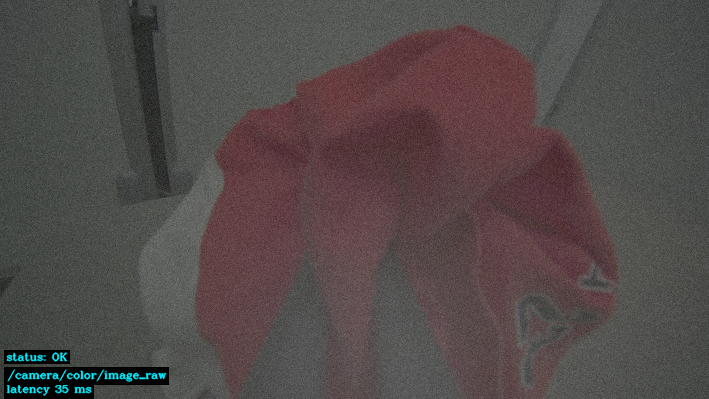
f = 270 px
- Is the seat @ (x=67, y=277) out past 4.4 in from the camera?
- yes
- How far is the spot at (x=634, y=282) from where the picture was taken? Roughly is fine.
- approximately 10 in
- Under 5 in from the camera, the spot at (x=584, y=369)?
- no
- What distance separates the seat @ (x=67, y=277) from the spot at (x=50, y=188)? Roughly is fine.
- approximately 15 in
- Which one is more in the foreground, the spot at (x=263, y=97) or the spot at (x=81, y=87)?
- the spot at (x=81, y=87)
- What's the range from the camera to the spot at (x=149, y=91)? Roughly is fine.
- approximately 17 in
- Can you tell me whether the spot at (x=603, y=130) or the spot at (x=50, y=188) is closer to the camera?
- the spot at (x=50, y=188)
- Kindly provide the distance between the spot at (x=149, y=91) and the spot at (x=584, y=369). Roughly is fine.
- approximately 24 in
